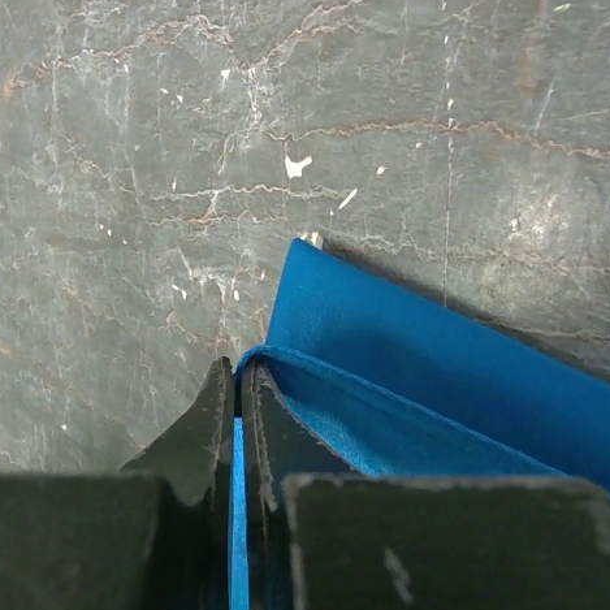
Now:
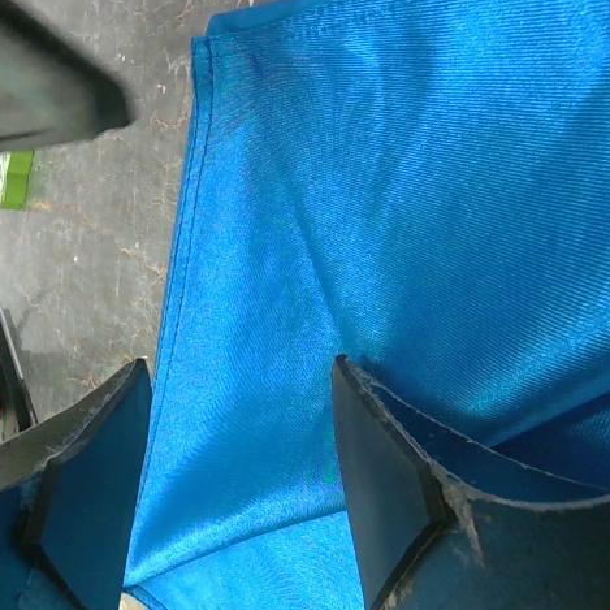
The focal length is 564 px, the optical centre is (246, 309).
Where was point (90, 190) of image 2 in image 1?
[76, 361]
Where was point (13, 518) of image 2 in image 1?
on the gripper
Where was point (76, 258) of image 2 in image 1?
[64, 427]
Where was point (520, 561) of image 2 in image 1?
on the gripper
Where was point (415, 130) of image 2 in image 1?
hidden
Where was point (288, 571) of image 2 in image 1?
out of view
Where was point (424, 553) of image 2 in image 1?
on the gripper
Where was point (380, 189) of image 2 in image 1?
hidden
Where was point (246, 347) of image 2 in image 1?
out of view
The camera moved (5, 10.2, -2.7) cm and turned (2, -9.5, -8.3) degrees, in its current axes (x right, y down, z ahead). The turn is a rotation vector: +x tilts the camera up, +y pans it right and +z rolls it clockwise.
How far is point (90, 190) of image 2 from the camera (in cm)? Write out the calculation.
In image 1: (76, 361)
Lens distortion: small
Corrected for the turn = (76, 361) rotated by (-2, 9.5, 8.3) degrees = (167, 361)
Parallax in y = 361 - 190 = 171 px
Pixels from centre = 361 - 309 = 52 px
Depth = (focal length · move down - pixels from centre · move ahead) / parallax = (564 · 10.2 - 52 · (-2.7)) / 171 = (5752.8 - (-140.4)) / 171 = 5893.2 / 171 = 34.5 cm
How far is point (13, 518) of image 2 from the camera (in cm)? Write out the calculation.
In image 1: it moves with the camera, so can't triangulate
Depth by eye ≈ 6.3 cm
